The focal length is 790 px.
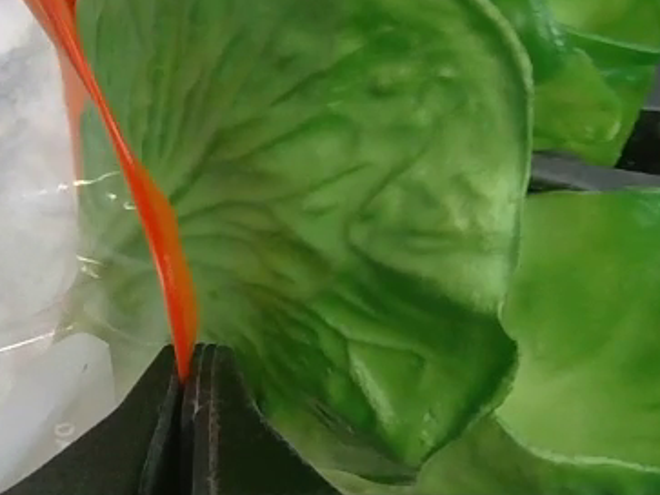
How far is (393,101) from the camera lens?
4.31 inches

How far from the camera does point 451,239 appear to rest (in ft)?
0.362

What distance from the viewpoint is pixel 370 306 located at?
0.385 ft

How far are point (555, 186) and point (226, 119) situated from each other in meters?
0.083

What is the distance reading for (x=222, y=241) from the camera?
0.125m

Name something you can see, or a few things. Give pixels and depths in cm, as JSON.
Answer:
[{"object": "lettuce", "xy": [326, 164], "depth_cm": 11.4}]

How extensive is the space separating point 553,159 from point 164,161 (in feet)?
0.285

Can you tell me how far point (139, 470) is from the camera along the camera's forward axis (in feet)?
0.277

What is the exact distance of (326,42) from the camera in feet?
0.360

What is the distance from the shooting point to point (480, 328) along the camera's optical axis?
112 millimetres

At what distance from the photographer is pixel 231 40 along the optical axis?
0.115m

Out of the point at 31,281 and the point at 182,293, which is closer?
the point at 182,293

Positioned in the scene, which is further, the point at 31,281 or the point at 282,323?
the point at 31,281

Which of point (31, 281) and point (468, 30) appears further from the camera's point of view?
point (31, 281)

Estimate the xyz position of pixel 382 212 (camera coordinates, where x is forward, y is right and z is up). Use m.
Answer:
(0.113, 0.007, 0.005)

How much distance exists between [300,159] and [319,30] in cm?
1.8

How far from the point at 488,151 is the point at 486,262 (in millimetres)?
15

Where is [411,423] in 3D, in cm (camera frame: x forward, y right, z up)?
(11.8, 1.2, -2.6)
